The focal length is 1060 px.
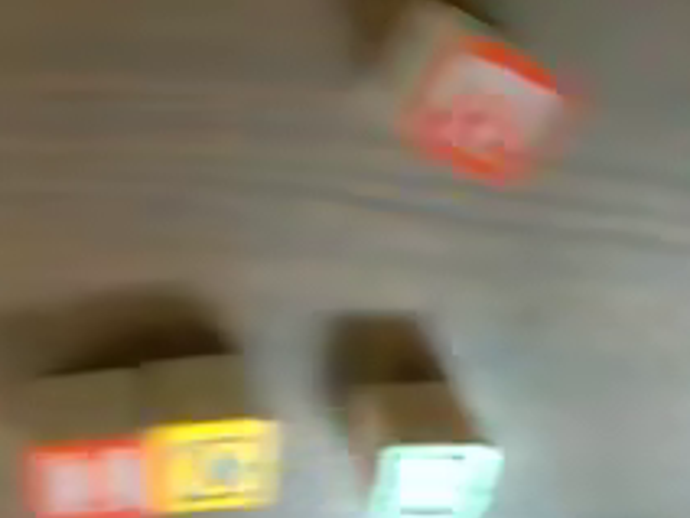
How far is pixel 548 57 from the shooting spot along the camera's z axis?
0.940 feet

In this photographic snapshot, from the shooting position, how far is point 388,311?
0.316m

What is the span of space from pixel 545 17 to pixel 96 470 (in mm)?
168

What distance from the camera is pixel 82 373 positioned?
0.984 ft

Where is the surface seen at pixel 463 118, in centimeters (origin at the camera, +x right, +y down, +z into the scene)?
(2.8, -3.4, 25.4)

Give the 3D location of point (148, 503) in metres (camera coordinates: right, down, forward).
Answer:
(-0.054, 0.065, 0.289)

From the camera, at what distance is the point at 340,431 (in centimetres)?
33.5

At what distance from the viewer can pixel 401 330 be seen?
320 millimetres

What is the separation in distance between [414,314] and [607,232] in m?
0.061

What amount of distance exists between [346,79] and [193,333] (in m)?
0.085

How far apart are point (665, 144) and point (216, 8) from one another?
13.8cm

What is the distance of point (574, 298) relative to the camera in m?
0.331

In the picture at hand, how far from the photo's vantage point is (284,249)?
29.6 cm

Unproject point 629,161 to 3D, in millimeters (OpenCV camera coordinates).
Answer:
(81, -29, 310)

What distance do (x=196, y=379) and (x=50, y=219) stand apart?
6.3 cm

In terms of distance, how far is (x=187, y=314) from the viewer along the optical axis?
29.9cm

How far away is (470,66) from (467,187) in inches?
2.32

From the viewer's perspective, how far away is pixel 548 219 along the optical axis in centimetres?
31.4
